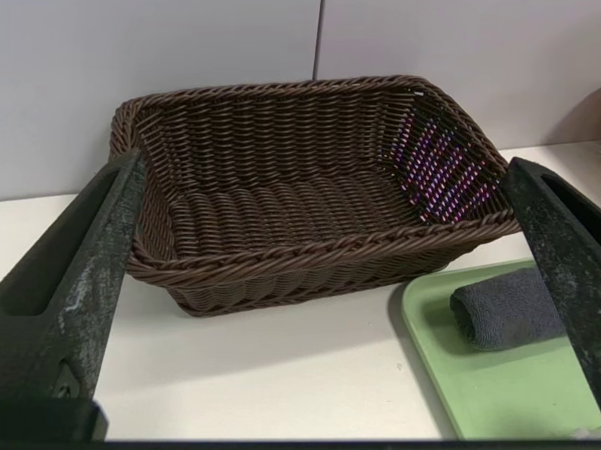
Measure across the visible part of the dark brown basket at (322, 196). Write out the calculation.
Real size: about 18.8 cm
Edges: (299, 83), (329, 294)
Size in pixels = sqrt((329 - 299)^2 + (294 - 83)^2) = 213 px
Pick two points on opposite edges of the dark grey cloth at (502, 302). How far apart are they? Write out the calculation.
Real size: about 4.9 cm
Edges: (494, 277), (516, 346)
Size in pixels = sqrt((516 - 494)^2 + (346 - 277)^2) = 72 px
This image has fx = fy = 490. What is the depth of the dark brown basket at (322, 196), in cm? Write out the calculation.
Distance from the camera = focal length * real size / size in pixels = 490 * 18.8 / 213 = 43.2 cm
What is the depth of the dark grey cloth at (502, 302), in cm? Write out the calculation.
Distance from the camera = focal length * real size / size in pixels = 490 * 4.9 / 72 = 33.3 cm
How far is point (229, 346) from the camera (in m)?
0.358
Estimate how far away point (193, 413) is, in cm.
32.0
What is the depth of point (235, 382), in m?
0.337
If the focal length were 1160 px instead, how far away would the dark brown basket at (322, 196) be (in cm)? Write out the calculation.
Distance from the camera = focal length * real size / size in pixels = 1160 * 18.8 / 213 = 102.4 cm
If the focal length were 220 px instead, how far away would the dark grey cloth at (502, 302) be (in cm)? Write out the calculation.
Distance from the camera = focal length * real size / size in pixels = 220 * 4.9 / 72 = 15.0 cm
